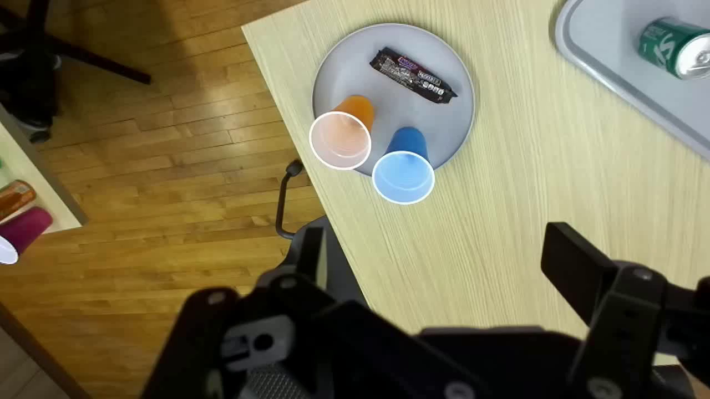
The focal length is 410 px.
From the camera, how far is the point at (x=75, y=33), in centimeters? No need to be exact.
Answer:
167 cm
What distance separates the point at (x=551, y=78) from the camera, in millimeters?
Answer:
599 mm
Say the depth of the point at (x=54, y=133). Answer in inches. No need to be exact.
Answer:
77 in
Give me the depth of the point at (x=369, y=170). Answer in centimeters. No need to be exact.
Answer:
73 cm
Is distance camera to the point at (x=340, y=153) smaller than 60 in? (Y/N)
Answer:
Y
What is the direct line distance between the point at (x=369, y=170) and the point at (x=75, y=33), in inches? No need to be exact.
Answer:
64 in
